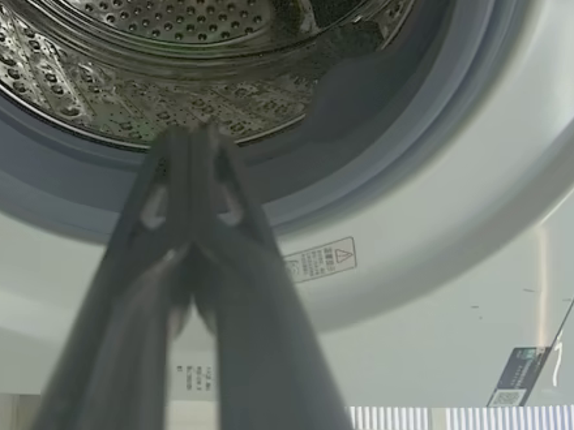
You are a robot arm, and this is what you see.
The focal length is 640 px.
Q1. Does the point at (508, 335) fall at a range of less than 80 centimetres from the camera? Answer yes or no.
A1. yes

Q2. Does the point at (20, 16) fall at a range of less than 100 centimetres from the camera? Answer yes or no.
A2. yes

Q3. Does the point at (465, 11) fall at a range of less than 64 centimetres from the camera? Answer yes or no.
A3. yes

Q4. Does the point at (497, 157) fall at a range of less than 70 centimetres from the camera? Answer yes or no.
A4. yes

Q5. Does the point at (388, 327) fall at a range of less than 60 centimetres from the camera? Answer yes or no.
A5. yes

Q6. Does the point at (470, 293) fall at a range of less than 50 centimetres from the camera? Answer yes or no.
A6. yes

